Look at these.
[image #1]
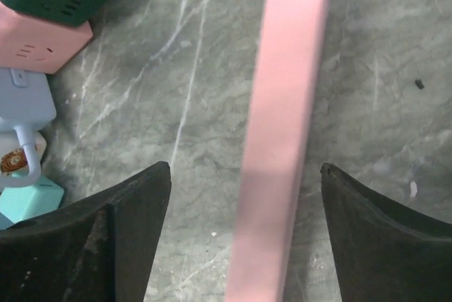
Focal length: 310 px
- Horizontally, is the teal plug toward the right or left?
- Left
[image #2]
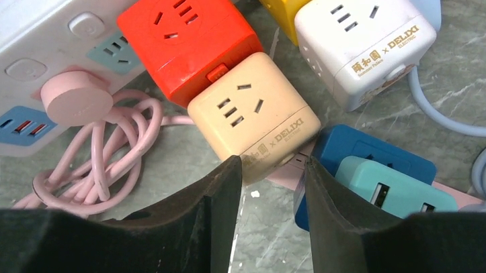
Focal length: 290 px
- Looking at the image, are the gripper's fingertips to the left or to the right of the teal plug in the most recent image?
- Left
